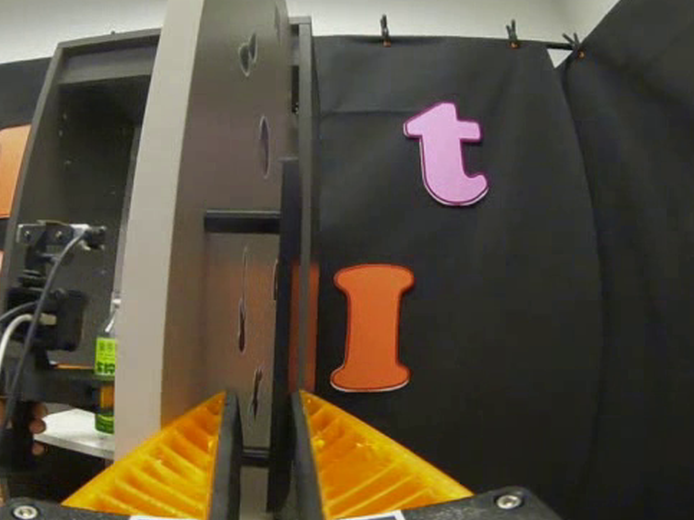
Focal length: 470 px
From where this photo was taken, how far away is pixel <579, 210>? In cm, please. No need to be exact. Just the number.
94
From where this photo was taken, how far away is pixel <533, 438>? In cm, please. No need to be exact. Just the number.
84
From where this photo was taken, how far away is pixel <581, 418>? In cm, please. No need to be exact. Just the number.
83
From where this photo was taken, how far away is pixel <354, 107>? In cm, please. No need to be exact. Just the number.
103
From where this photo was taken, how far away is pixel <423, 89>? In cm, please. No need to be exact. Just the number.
105
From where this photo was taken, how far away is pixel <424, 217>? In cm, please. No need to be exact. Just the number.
98
